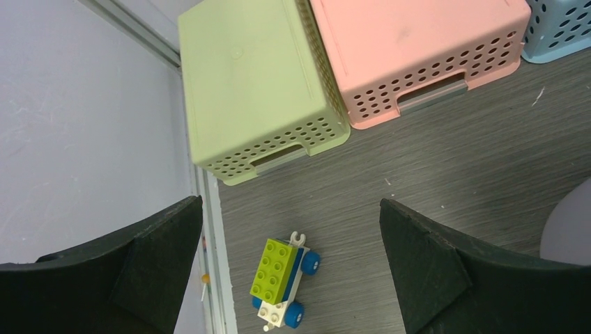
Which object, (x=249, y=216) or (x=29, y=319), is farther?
(x=249, y=216)

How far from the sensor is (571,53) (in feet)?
1.07

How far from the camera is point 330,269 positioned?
36.8cm

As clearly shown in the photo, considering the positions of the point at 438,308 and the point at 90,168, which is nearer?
the point at 438,308

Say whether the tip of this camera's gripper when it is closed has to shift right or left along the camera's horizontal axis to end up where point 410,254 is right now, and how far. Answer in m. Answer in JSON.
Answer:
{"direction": "right", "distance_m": 0.045}

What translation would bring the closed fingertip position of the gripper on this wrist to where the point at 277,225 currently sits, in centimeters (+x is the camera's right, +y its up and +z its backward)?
(-2.1, -6.0, -26.1)

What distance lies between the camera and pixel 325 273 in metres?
0.37

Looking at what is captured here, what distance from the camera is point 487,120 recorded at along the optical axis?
1.123 ft

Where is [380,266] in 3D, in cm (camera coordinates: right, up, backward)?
(9.9, -11.2, -34.7)

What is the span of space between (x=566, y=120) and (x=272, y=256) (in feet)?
1.13

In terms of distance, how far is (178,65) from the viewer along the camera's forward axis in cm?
61.1

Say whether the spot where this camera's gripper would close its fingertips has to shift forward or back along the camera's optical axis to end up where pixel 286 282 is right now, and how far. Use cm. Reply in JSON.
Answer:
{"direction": "forward", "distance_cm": 18.2}

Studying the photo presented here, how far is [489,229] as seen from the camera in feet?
1.03

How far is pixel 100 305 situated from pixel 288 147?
0.34m

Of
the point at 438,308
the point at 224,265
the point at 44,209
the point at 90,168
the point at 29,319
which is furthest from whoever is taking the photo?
the point at 224,265

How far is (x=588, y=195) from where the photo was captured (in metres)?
0.29

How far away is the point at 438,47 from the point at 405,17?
0.05 m

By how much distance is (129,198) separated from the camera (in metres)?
0.41

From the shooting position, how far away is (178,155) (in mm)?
537

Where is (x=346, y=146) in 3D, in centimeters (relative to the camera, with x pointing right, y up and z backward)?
(6.8, 3.0, -40.2)

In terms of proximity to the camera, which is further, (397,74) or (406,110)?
(406,110)

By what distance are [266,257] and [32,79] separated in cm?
33.6

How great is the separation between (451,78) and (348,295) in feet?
0.92

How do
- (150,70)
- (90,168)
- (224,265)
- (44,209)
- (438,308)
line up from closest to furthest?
(438,308)
(44,209)
(90,168)
(224,265)
(150,70)

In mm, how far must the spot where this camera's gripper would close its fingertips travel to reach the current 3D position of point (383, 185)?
247

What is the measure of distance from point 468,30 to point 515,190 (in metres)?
0.17

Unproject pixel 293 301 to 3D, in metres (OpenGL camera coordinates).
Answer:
(-0.002, -0.166, -0.375)
